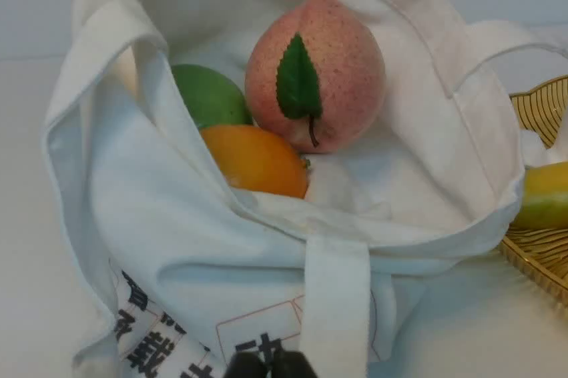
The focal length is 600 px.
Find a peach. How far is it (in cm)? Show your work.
Position in the image: (340, 41)
Edges: (267, 128), (367, 29)
Apparent size = sqrt((367 - 267)^2 + (128 - 29)^2) = 141 px
Real size ≈ 5.9 cm
Distance from the camera = focal length * real size / apparent size = 600 * 5.9 / 141 = 25.1 cm
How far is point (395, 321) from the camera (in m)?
0.248
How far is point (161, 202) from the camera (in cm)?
21.7
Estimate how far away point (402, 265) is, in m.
0.234
